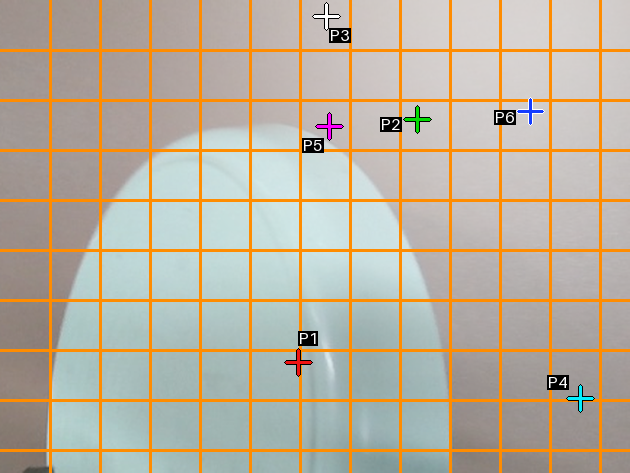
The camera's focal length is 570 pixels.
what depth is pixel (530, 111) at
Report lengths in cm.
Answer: Its depth is about 21.9 centimetres.
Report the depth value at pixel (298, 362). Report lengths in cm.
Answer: Close to 10.4 centimetres.
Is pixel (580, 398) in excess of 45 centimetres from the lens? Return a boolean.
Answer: False
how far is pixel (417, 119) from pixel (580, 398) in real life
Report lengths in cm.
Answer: Roughly 11.8 centimetres.
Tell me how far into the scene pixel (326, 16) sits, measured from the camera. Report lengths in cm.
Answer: 23.4 centimetres, roughly.
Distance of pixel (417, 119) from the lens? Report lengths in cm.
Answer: It's about 22.6 centimetres away.
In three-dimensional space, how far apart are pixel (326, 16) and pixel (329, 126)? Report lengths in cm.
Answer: Somewhere around 4.6 centimetres.
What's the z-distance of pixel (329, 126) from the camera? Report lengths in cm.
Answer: Approximately 23.1 centimetres.
